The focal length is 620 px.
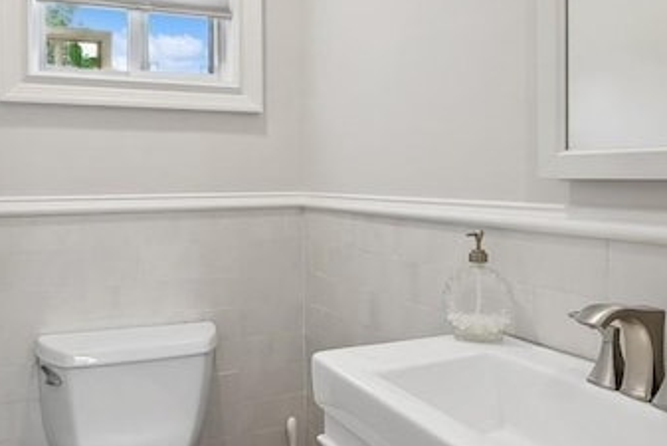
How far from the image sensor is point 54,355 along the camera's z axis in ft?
5.40

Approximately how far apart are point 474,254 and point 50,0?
145 cm

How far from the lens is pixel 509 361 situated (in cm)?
115

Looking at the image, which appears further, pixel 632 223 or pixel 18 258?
pixel 18 258

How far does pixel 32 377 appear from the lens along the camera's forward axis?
1.77 m

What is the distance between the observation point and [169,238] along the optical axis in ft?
6.31

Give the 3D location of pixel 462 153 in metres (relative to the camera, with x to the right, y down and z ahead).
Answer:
(0.29, -0.16, 1.42)

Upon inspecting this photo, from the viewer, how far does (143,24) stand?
1.99m

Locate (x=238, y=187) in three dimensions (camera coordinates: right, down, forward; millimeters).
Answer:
(-319, -122, 2033)

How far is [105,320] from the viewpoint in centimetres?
184

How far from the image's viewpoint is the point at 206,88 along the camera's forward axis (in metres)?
1.96

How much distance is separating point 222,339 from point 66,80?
3.10 feet

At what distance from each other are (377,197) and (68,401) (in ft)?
3.26

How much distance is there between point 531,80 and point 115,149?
1.23m

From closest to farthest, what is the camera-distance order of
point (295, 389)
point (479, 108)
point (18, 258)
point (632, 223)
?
point (632, 223) → point (479, 108) → point (18, 258) → point (295, 389)

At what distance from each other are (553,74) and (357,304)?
36.4 inches

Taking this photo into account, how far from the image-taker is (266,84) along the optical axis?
207 cm

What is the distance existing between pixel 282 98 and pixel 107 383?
105 centimetres

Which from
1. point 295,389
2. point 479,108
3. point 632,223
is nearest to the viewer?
point 632,223

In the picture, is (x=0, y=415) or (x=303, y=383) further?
(x=303, y=383)

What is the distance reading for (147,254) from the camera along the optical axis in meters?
1.90

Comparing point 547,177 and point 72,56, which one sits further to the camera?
point 72,56

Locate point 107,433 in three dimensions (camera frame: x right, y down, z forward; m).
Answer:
(-0.61, 0.56, 1.67)
